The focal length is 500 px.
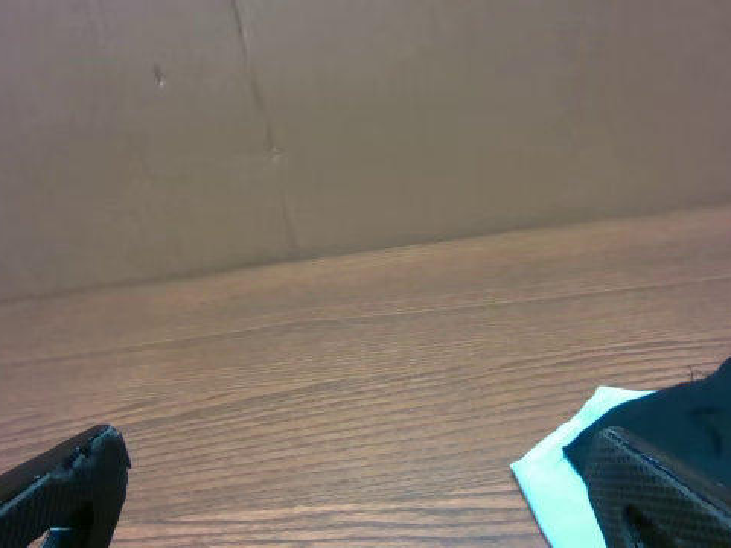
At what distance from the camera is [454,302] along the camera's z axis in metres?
0.500

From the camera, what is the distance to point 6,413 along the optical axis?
0.439 meters

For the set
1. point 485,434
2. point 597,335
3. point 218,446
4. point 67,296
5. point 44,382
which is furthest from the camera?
point 67,296

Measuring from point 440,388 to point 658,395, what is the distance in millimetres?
149

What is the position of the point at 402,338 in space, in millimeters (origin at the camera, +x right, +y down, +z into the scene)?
(34, 60, 457)

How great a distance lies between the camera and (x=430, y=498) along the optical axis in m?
0.300

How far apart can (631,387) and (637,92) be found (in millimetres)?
379

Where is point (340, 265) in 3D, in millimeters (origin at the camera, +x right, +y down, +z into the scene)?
(-32, -11, 620)

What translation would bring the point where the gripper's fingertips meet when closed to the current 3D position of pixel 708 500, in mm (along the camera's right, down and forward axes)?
(47, -5, -29)

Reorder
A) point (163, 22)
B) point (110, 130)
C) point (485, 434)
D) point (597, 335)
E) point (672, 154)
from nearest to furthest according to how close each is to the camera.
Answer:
point (485, 434), point (597, 335), point (163, 22), point (110, 130), point (672, 154)

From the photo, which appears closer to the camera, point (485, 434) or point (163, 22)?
point (485, 434)

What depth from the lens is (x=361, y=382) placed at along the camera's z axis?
40.9 centimetres

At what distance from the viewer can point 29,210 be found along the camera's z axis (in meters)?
0.609

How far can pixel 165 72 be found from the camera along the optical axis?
0.540 meters

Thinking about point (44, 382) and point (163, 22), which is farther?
point (163, 22)

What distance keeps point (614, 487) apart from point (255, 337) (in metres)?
0.440

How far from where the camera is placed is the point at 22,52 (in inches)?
20.60

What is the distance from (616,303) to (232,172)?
17.44 inches

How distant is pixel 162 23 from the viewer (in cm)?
51.8

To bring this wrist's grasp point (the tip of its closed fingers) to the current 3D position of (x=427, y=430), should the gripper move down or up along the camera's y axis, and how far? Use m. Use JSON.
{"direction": "down", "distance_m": 0.076}

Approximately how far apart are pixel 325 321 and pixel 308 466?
7.33 inches

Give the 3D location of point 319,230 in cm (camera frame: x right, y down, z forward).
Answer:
(-6.0, -5.6, 63.7)

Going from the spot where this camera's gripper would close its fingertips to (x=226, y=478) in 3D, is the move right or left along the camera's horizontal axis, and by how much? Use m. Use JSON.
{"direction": "left", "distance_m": 0.094}

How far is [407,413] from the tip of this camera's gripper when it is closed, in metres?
0.285

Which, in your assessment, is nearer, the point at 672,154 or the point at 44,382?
the point at 44,382

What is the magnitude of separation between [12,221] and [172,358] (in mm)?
328

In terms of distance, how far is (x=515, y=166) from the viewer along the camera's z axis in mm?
605
